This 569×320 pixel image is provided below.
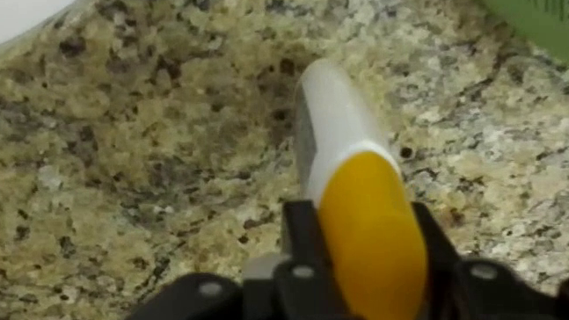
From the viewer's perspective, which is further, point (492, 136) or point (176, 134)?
point (492, 136)

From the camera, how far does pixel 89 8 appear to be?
8.98 inches

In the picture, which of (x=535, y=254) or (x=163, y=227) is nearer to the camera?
(x=163, y=227)

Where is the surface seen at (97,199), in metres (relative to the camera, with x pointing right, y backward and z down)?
(-0.078, -0.265, 0.016)

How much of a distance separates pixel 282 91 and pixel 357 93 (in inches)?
2.28

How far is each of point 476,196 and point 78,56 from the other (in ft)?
0.593

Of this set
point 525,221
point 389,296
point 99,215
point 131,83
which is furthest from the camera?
point 525,221

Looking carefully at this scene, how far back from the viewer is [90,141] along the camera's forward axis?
0.826 ft

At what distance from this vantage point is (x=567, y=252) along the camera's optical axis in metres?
0.320

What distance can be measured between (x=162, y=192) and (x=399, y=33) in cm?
11.5

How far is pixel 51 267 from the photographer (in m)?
0.278

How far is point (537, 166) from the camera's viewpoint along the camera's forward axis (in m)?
0.292

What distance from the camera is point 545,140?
0.286m

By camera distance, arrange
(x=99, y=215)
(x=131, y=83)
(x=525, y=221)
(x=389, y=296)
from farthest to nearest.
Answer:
(x=525, y=221)
(x=99, y=215)
(x=131, y=83)
(x=389, y=296)

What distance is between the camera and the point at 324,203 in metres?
0.157

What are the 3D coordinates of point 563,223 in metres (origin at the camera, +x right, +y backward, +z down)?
(0.130, -0.310, 0.030)

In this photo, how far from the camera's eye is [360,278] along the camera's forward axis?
5.51 inches

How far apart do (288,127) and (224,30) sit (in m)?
0.049

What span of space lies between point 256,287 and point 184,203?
0.482ft

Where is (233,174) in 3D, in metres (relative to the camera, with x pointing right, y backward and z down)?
(-0.022, -0.269, 0.006)

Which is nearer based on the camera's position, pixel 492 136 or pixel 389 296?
pixel 389 296

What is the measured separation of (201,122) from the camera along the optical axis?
0.838ft

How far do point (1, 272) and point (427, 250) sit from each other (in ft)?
0.676
